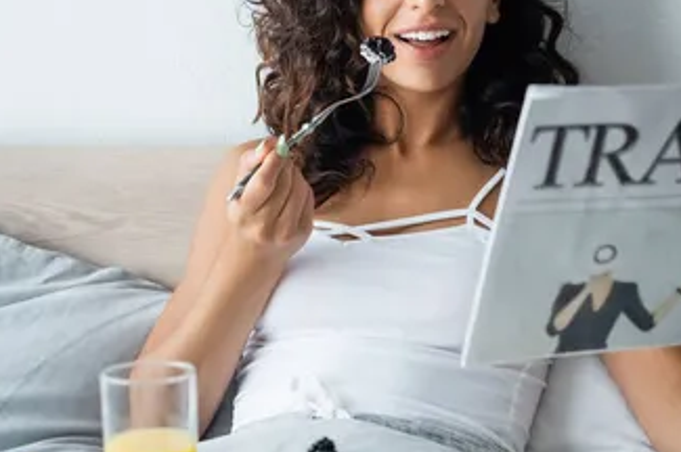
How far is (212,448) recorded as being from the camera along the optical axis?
1442 mm

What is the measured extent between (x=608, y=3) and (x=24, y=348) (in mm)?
782

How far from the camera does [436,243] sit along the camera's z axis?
1688mm

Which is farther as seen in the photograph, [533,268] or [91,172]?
[91,172]

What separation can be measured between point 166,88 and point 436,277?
1.64 feet

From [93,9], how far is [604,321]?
3.42ft

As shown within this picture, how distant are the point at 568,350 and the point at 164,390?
29cm

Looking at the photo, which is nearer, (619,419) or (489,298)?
(489,298)

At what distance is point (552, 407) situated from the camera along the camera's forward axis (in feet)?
5.62

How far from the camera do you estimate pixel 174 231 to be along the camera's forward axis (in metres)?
1.94

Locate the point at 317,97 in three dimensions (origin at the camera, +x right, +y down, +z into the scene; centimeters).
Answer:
(-3, -14, 181)

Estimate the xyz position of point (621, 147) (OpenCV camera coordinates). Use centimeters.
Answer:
(18, -5, 103)

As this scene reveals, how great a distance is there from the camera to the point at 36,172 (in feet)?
6.40

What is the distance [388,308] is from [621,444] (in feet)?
0.89

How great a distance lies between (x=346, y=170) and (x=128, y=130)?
350mm

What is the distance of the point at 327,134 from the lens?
1.79m

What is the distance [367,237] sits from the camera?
1.71 metres

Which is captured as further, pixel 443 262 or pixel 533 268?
pixel 443 262

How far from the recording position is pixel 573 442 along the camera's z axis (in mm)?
1665

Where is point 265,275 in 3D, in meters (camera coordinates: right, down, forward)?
(-0.08, 0.05, 1.66)

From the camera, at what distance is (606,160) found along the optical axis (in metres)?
1.04
